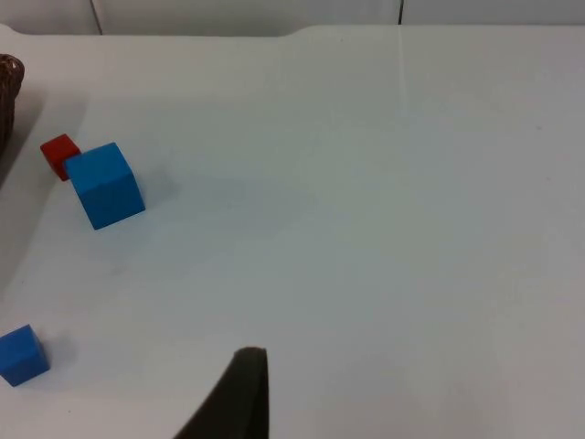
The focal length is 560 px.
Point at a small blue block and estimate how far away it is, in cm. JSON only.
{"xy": [101, 174], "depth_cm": 48.7}
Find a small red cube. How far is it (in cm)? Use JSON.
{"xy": [58, 150], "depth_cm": 54.3}
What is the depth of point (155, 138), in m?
0.59
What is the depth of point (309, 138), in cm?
58.8
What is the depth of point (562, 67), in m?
0.66
